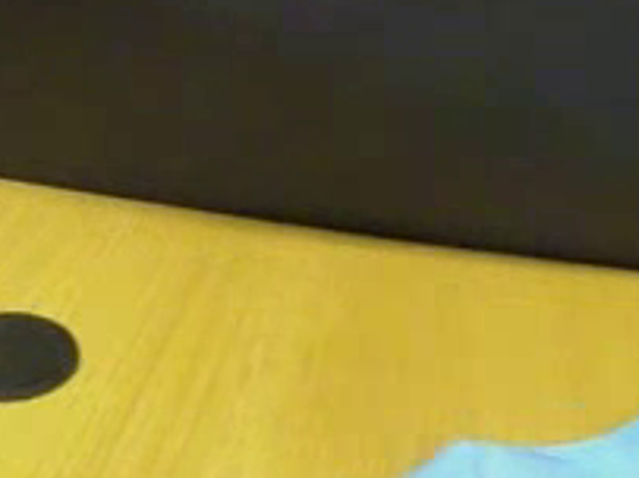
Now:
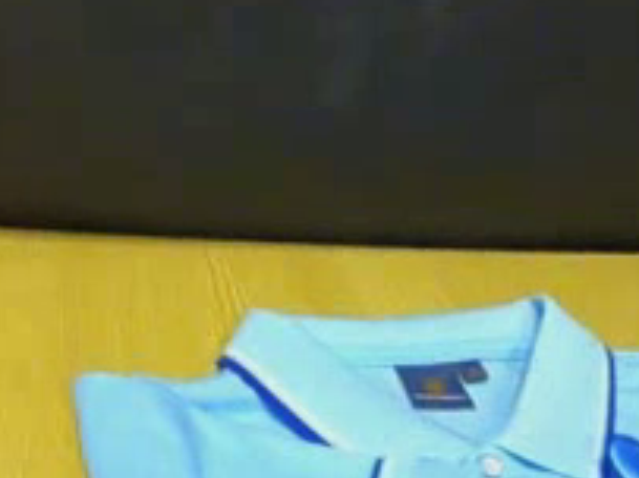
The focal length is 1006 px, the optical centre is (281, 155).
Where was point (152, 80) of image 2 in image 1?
out of view
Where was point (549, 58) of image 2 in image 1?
out of view
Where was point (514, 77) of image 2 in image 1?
out of view
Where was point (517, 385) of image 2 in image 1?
out of view
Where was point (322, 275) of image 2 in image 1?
out of view
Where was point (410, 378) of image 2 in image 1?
out of view
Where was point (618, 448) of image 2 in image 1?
out of view
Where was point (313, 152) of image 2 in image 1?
out of view
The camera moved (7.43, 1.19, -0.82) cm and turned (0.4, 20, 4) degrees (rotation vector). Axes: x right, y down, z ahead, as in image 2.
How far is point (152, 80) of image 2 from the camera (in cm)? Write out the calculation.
Match in image 1: out of view, so can't triangulate
Depth by eye ~ 43.6 cm
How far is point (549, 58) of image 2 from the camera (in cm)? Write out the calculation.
Match in image 1: out of view, so can't triangulate
Depth by eye ~ 46.8 cm
